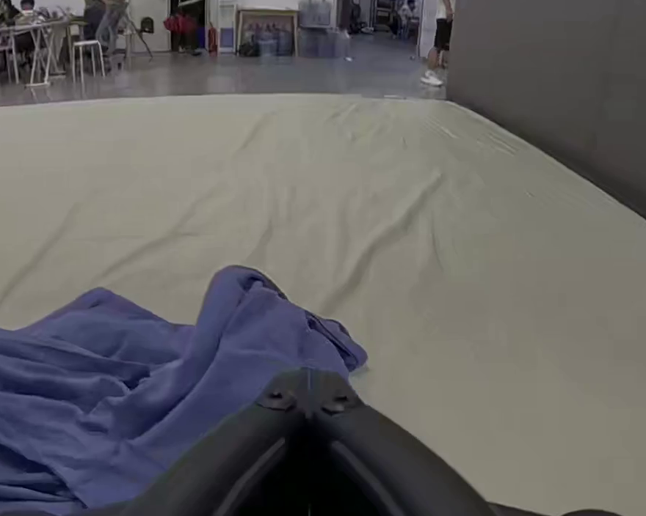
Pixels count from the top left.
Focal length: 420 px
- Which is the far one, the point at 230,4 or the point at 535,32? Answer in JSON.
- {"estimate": "point at 230,4"}
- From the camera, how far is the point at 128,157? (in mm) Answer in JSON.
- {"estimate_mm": 710}
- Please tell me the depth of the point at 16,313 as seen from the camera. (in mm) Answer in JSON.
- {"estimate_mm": 355}
